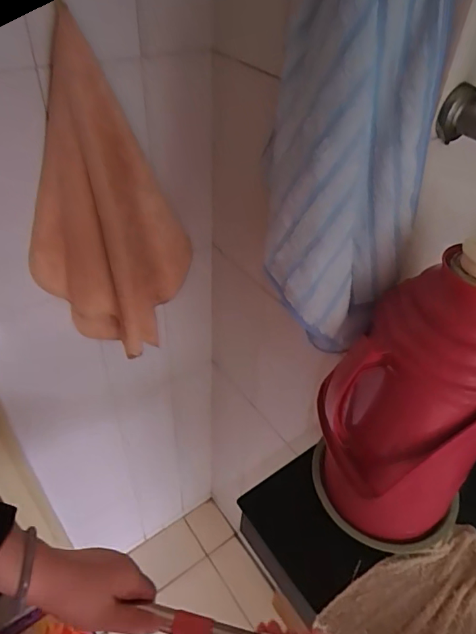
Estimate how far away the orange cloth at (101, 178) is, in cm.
56.7
